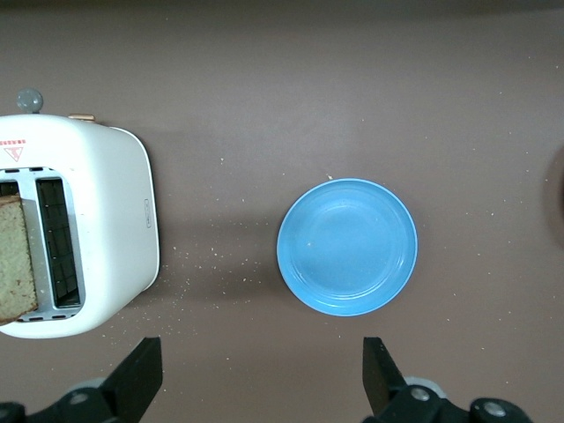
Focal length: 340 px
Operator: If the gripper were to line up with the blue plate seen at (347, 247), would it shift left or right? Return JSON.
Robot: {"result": "right"}
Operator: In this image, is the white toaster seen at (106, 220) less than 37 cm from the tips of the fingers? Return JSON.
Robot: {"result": true}
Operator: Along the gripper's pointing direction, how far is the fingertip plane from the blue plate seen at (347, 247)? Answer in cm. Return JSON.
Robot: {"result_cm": 33.3}
